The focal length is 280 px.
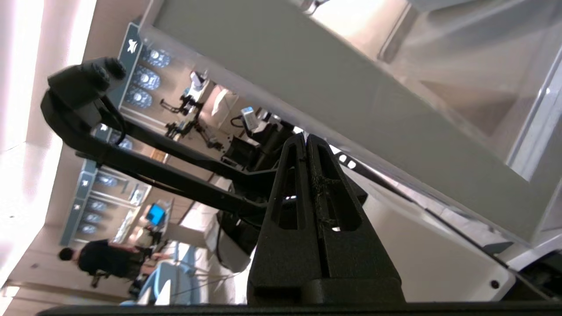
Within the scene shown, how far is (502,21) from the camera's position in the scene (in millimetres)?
507

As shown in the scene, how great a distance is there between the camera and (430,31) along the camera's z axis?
26.34 inches

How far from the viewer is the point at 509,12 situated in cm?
50.0

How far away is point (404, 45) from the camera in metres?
0.730

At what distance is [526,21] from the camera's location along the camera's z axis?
469 mm
